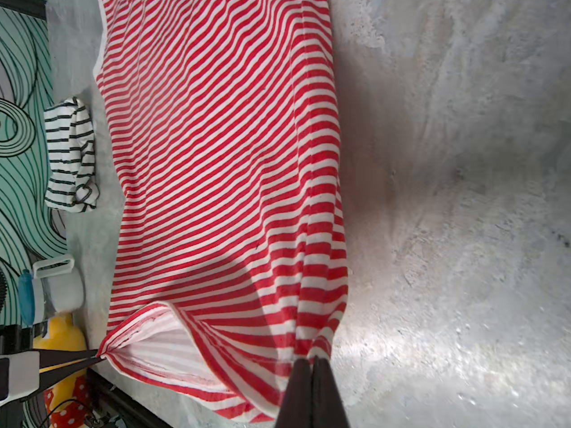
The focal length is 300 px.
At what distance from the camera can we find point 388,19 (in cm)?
17.5

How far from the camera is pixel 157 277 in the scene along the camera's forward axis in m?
0.33

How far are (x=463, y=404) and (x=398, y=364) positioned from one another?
1.49 inches

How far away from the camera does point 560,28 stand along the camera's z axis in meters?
0.12

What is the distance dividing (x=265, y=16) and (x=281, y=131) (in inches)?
3.24

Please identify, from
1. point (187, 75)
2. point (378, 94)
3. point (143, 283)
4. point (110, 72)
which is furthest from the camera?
point (110, 72)

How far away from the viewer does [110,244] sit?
509 millimetres

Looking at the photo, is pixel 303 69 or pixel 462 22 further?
pixel 303 69

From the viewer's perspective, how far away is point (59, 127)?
575 mm

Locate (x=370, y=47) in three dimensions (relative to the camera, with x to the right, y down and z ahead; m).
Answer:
(0.054, -0.099, 0.185)

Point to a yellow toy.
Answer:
(61, 334)

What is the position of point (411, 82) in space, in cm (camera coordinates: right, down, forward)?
(7.5, -7.2, 17.0)

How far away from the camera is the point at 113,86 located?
0.41m

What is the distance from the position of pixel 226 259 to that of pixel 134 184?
0.19m

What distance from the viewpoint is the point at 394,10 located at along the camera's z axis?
173 millimetres

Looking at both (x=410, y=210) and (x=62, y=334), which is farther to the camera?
(x=62, y=334)

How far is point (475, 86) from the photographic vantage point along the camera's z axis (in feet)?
0.49

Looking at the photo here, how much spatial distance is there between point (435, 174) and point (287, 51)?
12.5cm
